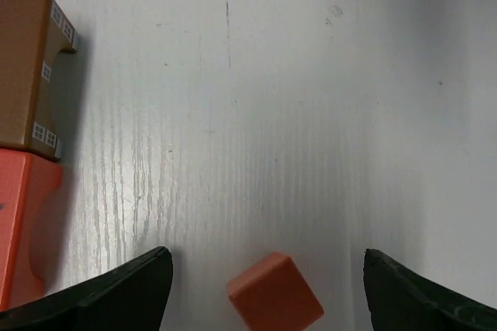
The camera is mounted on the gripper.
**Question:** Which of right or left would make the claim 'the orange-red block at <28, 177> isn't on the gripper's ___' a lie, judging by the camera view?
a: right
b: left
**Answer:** b

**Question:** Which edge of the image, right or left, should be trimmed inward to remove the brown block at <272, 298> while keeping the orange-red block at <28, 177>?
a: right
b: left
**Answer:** a

